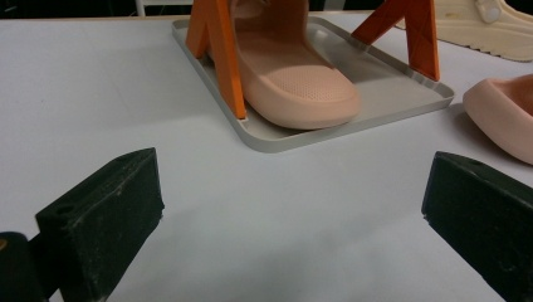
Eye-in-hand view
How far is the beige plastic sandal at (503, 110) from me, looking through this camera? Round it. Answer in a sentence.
The beige plastic sandal at (503, 110) is at a depth of 22 centimeters.

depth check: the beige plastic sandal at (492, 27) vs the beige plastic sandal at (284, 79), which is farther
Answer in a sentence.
When the beige plastic sandal at (492, 27) and the beige plastic sandal at (284, 79) are compared by camera distance, the farther is the beige plastic sandal at (492, 27).

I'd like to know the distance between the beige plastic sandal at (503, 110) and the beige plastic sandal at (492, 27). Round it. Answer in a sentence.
The distance separating the beige plastic sandal at (503, 110) and the beige plastic sandal at (492, 27) is roughly 31 centimeters.

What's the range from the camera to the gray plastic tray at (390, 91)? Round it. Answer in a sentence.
The z-distance from the camera to the gray plastic tray at (390, 91) is 29 centimeters.

